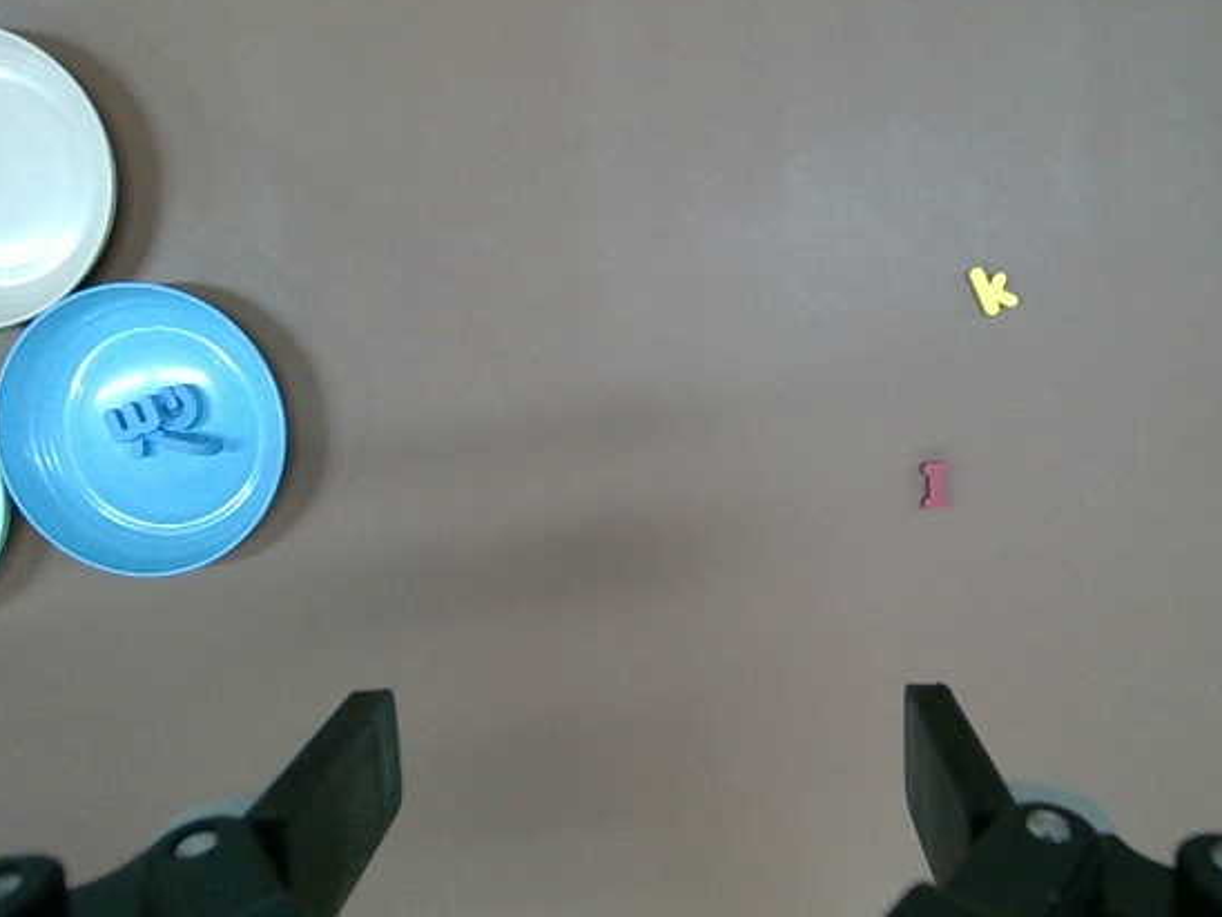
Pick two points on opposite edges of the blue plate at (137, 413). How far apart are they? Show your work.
True size ≈ 19.7 cm
Opposite edges: (139, 284), (139, 574)
Apparent size = 574 − 284 = 290 px
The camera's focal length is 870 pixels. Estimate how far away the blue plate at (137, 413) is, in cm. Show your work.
Distance = focal length × true size ÷ apparent size = 870 × 19.7 ÷ 290 = 59.1 cm
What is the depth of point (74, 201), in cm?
58.1
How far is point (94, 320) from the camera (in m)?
0.579
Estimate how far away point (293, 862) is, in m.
0.113
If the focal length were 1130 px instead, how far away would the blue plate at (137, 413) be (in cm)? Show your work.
Distance = focal length × true size ÷ apparent size = 1130 × 19.7 ÷ 290 = 76.8 cm
